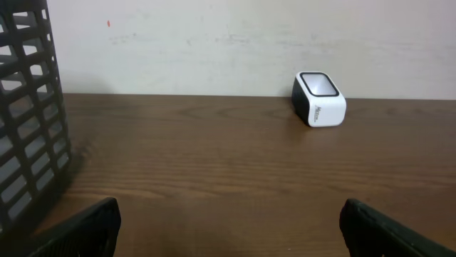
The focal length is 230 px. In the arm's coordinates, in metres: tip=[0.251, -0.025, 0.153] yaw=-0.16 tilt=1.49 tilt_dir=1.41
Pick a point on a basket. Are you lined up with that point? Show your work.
Basket: pixel (32, 107)
Going straight down, the gripper lands: below the image
Error right in the image ≈ -0.194 m
Error up in the image ≈ 0.140 m
Image right, in the arm's axes = (cos(yaw), sin(yaw)) = (cos(-0.16), sin(-0.16)) = (0.987, -0.159)
Image up, in the arm's axes = (-sin(yaw), cos(yaw)) = (0.159, 0.987)
Move = error right × image right + error up × image up = -0.194 × (0.987, -0.159) + 0.140 × (0.159, 0.987) = (-0.169, 0.169) m
New position = tip + move = (0.251, -0.025) + (-0.169, 0.169) = (0.082, 0.144) m
Distance to move = √((-0.169)² + 0.169²) = 0.239 m
Lined up (within 0.02 m)? 0.239 ≥ 0.02, so no
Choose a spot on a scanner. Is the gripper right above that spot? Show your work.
Scanner: pixel (318, 98)
Going straight down, the gripper lands: below the image
Error right in the image ≈ 0.191 m
Error up in the image ≈ 0.384 m
Image right, in the arm's axes = (cos(yaw), sin(yaw)) = (cos(-0.16), sin(-0.16)) = (0.987, -0.159)
Image up, in the arm's axes = (-sin(yaw), cos(yaw)) = (0.159, 0.987)
Move = error right × image right + error up × image up = 0.191 × (0.987, -0.159) + 0.384 × (0.159, 0.987) = (0.250, 0.349) m
New position = tip + move = (0.251, -0.025) + (0.250, 0.349) = (0.501, 0.324) m
Distance to move = √(0.250² + 0.349²) = 0.429 m
Lined up (within 0.02 m)? 0.429 ≥ 0.02, so no
